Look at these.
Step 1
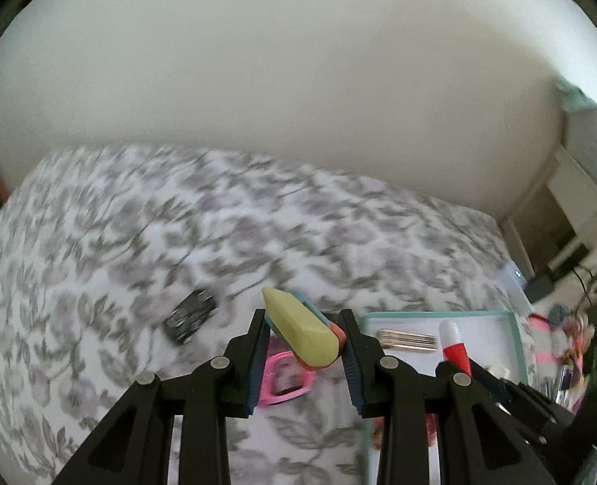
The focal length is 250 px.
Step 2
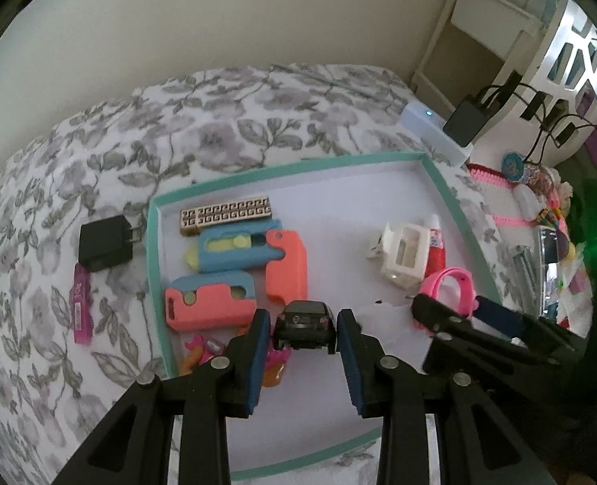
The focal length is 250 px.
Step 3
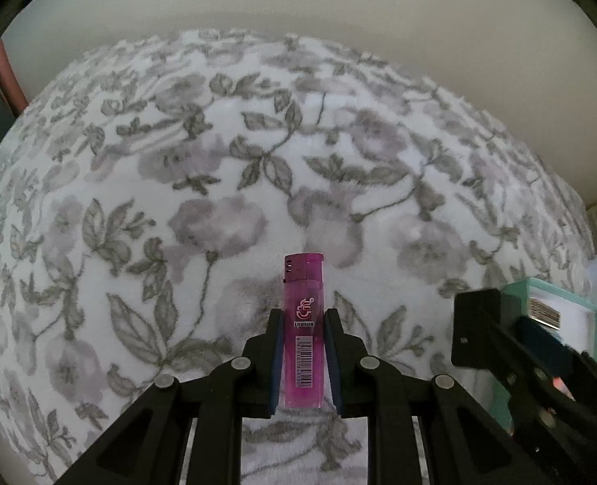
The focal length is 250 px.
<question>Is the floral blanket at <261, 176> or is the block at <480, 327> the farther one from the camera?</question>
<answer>the floral blanket</answer>
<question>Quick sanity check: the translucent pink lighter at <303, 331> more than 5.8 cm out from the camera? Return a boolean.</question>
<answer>true</answer>
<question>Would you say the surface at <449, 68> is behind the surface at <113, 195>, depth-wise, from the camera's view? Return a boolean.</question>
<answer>true</answer>
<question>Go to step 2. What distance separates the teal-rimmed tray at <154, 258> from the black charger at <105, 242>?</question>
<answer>5.8 cm</answer>
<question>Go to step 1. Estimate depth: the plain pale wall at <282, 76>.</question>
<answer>37.0 cm</answer>
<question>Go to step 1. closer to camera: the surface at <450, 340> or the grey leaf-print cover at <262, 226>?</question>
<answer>the surface at <450, 340></answer>
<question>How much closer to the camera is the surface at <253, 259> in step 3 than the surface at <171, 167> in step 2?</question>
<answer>8.2 cm</answer>
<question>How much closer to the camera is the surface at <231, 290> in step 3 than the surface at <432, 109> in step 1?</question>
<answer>22.8 cm</answer>
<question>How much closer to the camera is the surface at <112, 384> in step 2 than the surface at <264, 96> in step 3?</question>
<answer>6.9 cm</answer>
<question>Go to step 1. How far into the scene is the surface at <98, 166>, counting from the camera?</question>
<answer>39.5 cm</answer>
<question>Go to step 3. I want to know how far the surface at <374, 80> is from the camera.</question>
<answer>24.7 cm</answer>
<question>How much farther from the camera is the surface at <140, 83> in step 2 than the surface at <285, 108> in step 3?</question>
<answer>10.2 cm</answer>
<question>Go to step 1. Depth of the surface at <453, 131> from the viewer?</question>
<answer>39.8 cm</answer>
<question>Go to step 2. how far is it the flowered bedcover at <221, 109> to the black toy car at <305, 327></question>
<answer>29.4 cm</answer>
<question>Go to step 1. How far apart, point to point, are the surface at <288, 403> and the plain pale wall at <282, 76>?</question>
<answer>48.4 cm</answer>
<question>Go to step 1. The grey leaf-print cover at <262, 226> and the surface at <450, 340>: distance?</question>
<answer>27.4 cm</answer>
